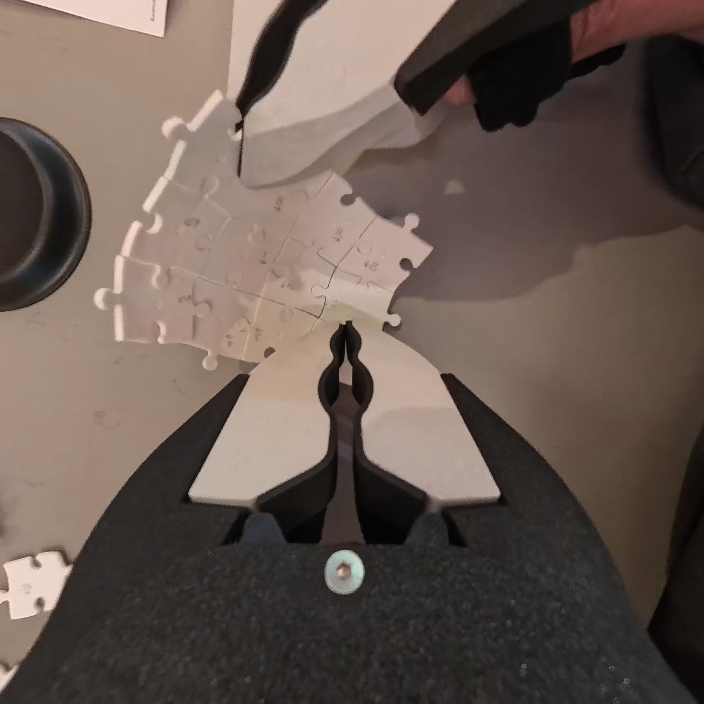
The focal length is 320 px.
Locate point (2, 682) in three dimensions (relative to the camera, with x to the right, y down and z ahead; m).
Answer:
(-0.167, 0.158, 0.155)

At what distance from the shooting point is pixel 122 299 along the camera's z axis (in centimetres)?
8.8

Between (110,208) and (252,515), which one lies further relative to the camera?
(110,208)

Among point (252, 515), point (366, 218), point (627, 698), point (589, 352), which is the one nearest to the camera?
point (627, 698)

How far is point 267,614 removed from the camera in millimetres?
45

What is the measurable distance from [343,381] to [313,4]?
0.123 m

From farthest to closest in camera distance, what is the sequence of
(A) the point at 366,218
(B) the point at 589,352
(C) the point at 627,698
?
(B) the point at 589,352 > (A) the point at 366,218 > (C) the point at 627,698

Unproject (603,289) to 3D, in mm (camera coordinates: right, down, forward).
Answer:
(116, -29, 150)

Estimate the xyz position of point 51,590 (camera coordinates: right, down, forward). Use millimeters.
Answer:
(-143, 113, 154)

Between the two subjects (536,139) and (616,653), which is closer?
(616,653)

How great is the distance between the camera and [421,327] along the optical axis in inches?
5.96

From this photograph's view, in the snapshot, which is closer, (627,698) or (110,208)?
(627,698)

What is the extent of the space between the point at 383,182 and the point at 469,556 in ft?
0.488

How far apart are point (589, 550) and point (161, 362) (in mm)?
166

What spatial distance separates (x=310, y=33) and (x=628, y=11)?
2.78 inches

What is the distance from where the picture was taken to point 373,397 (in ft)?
0.286

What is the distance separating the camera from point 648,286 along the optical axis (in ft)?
0.489

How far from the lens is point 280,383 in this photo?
0.092 m

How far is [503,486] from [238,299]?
0.111m

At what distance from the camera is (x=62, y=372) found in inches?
6.06

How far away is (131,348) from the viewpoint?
153 millimetres

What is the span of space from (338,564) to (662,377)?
17.6cm

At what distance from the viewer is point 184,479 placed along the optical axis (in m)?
0.067
